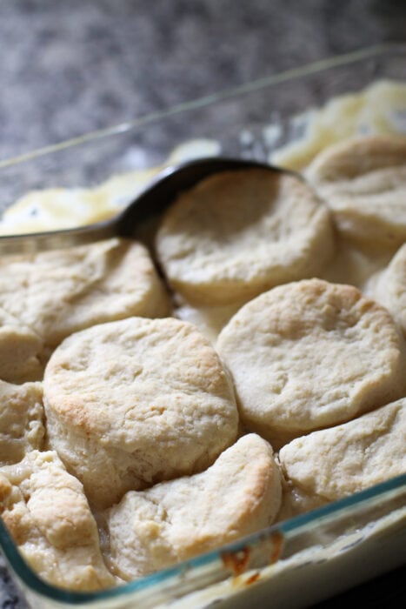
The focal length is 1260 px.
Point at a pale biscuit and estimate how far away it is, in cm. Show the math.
Pixel: (137, 404)
Edge pixels: (47, 422), (231, 385)
Apparent size = sqrt((231 - 47)**2 + (422 - 385)**2) = 188 px
True size ~ 6.4 cm
Depth = focal length * true size / apparent size = 1260 * 6.4 / 188 = 42.9 cm
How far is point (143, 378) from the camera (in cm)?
43.9
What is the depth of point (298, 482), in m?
0.415
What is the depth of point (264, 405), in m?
0.435
